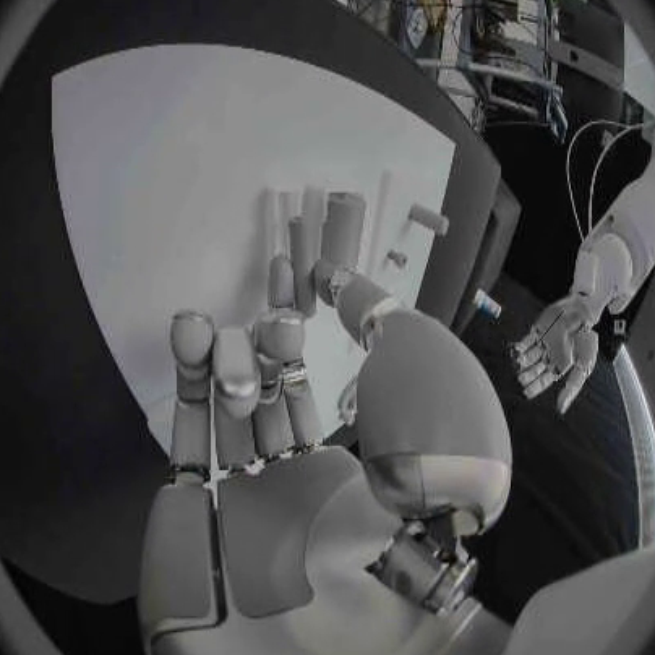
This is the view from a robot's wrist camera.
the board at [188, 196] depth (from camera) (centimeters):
9.3
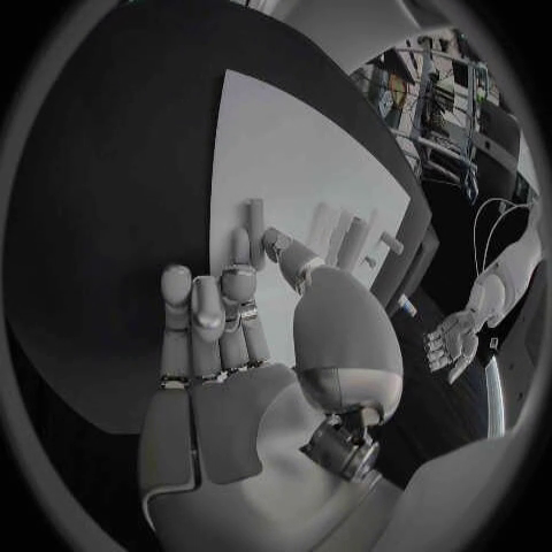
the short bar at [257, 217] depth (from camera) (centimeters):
11.1
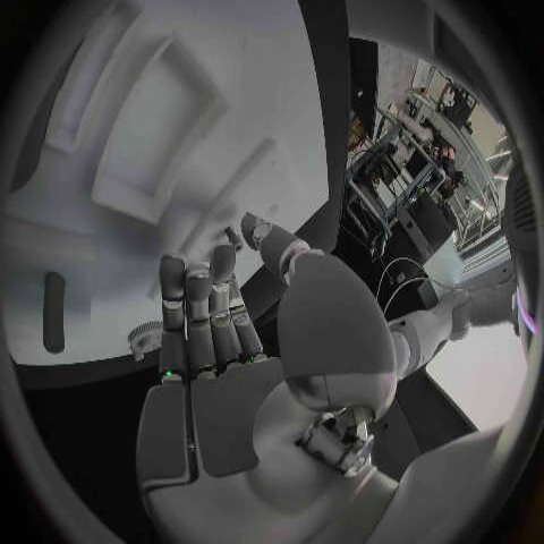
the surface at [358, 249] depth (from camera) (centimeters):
242.2
